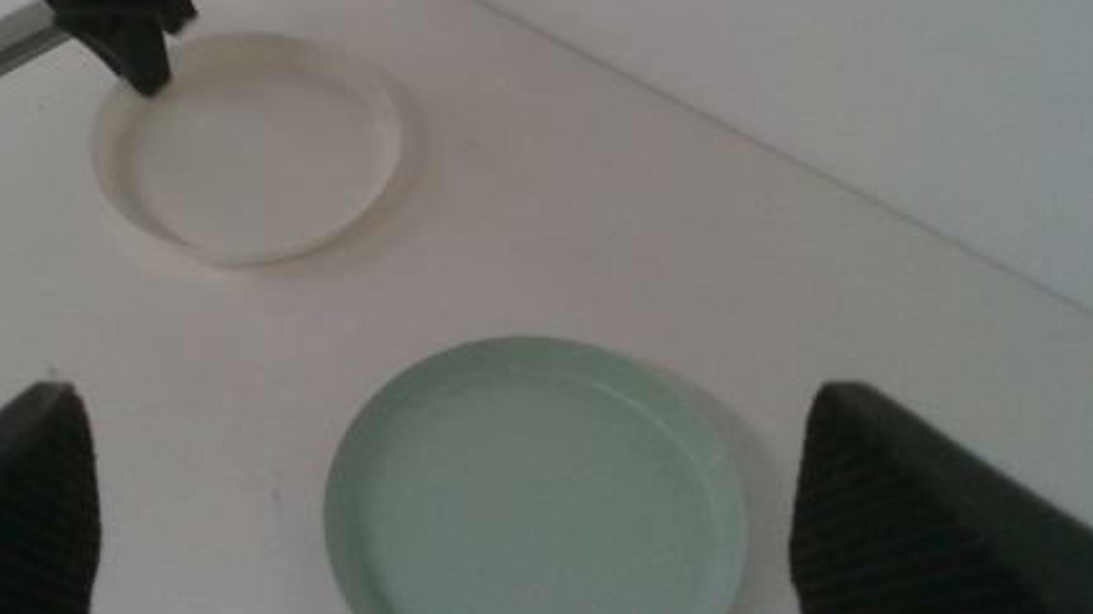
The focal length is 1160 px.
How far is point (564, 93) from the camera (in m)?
0.73
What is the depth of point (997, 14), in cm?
53.8
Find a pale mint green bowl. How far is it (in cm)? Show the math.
Location: (536, 495)
Endpoints: (328, 480), (738, 480)
Size in the image = 738 − 328 = 410 px
Actual size ≈ 18.4 cm
Depth = focal length × actual size / size in the image = 1160 × 18.4 / 410 = 52.1 cm
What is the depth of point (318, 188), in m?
0.69
